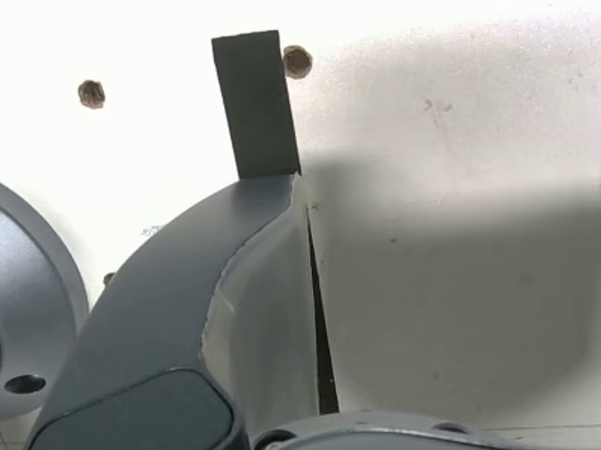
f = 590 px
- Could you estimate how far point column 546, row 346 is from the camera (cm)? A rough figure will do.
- about 20cm
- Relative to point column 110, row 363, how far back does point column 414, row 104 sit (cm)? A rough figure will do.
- about 10cm
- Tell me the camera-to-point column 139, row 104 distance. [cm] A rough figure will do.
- about 18cm
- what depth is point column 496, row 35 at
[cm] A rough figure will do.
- about 16cm
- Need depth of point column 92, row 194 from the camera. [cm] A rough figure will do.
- about 19cm
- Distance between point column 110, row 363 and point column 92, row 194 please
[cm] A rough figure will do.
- about 13cm
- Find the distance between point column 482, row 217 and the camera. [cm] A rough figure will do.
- about 18cm
